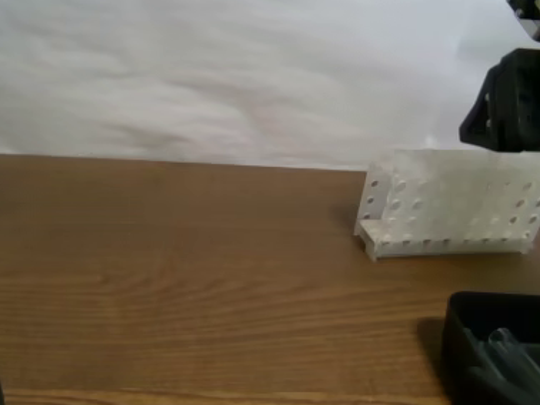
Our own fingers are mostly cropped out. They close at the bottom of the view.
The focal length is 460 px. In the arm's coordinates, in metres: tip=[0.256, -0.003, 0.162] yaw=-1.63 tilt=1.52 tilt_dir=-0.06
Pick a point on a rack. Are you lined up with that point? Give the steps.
Rack: at (460, 206)
Spot straight below the gripper: below the image
Gap right in the image ~ 0.224 m
Gap up in the image ~ 0.336 m
Image right, in the arm's axes = (cos(yaw), sin(yaw)) = (cos(-1.63), sin(-1.63)) = (-0.059, -0.998)
Image up, in the arm's axes = (-sin(yaw), cos(yaw)) = (0.998, -0.059)
Move = gap right * image right + gap up * image up = 0.224 * (-0.059, -0.998) + 0.336 * (0.998, -0.059) = (0.322, -0.243) m
Target = tip + move = (0.256, -0.003) + (0.322, -0.243) = (0.578, -0.246) m
Length of the move = sqrt(0.322**2 + (-0.243)**2) = 0.403 m
Lined up (within 0.02 m)? 0.403 >= 0.02, so no
